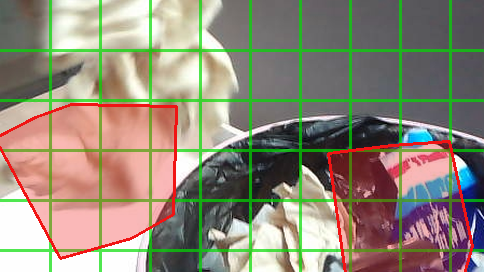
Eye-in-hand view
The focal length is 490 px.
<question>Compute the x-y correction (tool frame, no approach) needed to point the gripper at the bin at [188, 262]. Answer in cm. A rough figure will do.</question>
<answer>Just 1 centimetre to the right and 16 centimetres down.</answer>
